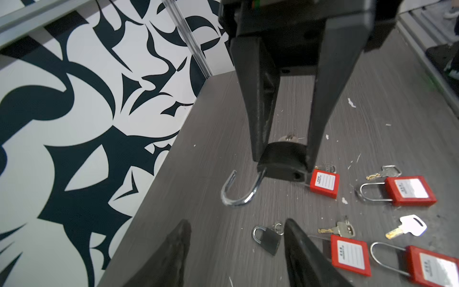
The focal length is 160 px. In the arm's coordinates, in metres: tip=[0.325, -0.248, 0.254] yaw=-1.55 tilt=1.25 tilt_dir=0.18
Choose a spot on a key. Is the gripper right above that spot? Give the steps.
Key: pixel (413, 225)
Where the gripper would land: (299, 271)
Offset right in the picture ~ 0.175 m
Offset up in the picture ~ 0.040 m
Picture right, in the arm's axes = (cos(yaw), sin(yaw)) = (cos(-1.55), sin(-1.55)) = (0.021, -1.000)
Picture up, in the arm's axes = (-sin(yaw), cos(yaw)) = (1.000, 0.021)
Move = offset right * picture right + offset up * picture up = 0.175 * (0.021, -1.000) + 0.040 * (1.000, 0.021) = (0.044, -0.174) m
New position = tip + move = (0.325, -0.248) + (0.044, -0.174) = (0.369, -0.422) m
Length of the move = sqrt(0.044**2 + (-0.174)**2) = 0.179 m
Lined up (within 0.02 m)? 0.179 >= 0.02, so no
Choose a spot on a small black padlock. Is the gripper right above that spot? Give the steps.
Small black padlock: pixel (268, 241)
Where the gripper would land: (299, 271)
Offset right in the picture ~ -0.041 m
Offset up in the picture ~ 0.041 m
Picture right, in the arm's axes = (cos(yaw), sin(yaw)) = (cos(-1.55), sin(-1.55)) = (0.021, -1.000)
Picture up, in the arm's axes = (-sin(yaw), cos(yaw)) = (1.000, 0.021)
Move = offset right * picture right + offset up * picture up = -0.041 * (0.021, -1.000) + 0.041 * (1.000, 0.021) = (0.040, 0.042) m
New position = tip + move = (0.325, -0.248) + (0.040, 0.042) = (0.365, -0.206) m
Length of the move = sqrt(0.040**2 + 0.042**2) = 0.058 m
Lined up (within 0.02 m)? 0.058 >= 0.02, so no
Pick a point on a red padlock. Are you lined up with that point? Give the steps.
Red padlock: pixel (408, 189)
Where the gripper would land: (299, 271)
Offset right in the picture ~ 0.190 m
Offset up in the picture ~ 0.082 m
Picture right, in the arm's axes = (cos(yaw), sin(yaw)) = (cos(-1.55), sin(-1.55)) = (0.021, -1.000)
Picture up, in the arm's axes = (-sin(yaw), cos(yaw)) = (1.000, 0.021)
Move = offset right * picture right + offset up * picture up = 0.190 * (0.021, -1.000) + 0.082 * (1.000, 0.021) = (0.086, -0.188) m
New position = tip + move = (0.325, -0.248) + (0.086, -0.188) = (0.411, -0.436) m
Length of the move = sqrt(0.086**2 + (-0.188)**2) = 0.207 m
Lined up (within 0.02 m)? 0.207 >= 0.02, so no
